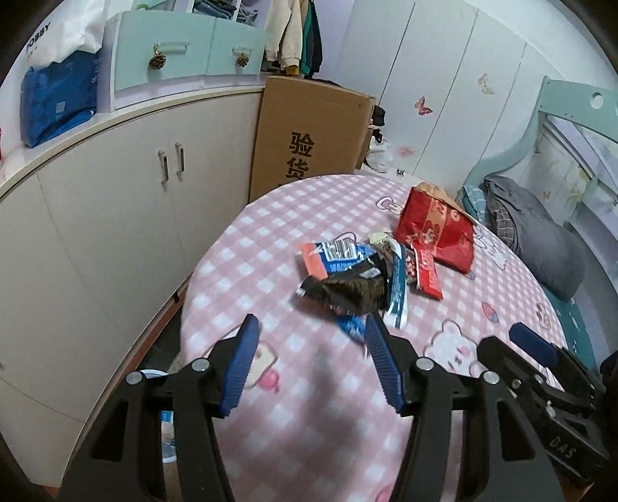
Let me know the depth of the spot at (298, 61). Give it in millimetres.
839 millimetres.
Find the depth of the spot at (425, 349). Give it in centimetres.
17.4 centimetres.
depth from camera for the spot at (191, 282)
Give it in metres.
0.182 metres.
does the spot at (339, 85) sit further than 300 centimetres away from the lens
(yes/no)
No.
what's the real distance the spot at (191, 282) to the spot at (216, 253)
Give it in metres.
0.036 metres.
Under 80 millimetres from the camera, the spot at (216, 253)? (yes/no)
No.
